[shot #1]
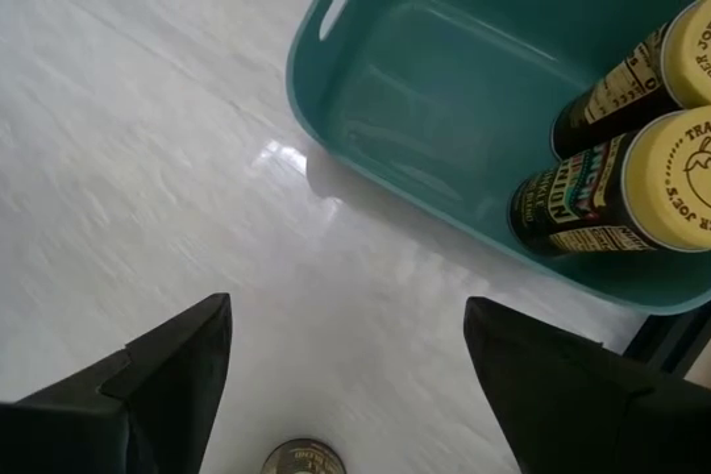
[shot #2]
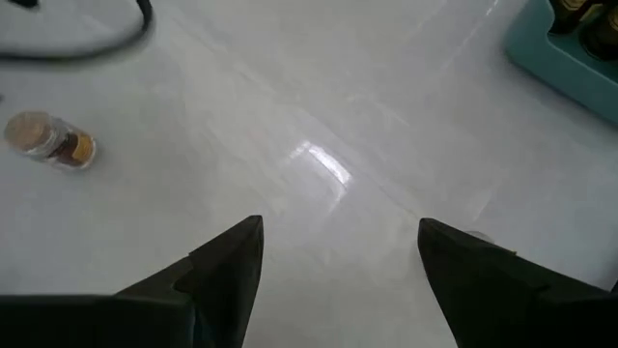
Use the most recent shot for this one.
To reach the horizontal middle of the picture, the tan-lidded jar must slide right.
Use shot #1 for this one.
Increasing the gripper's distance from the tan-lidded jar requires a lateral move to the left.
